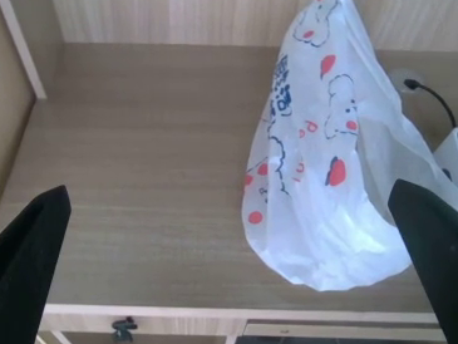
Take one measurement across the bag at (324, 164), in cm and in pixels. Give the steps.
True span ~ 27.3 cm
Opposite edges: (273, 74), (388, 276)
Apparent span = sqrt((388 - 273)**2 + (276 - 74)**2) = 232 px
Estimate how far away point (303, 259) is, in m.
0.439
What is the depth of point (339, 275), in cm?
42.5
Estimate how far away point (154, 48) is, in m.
0.710
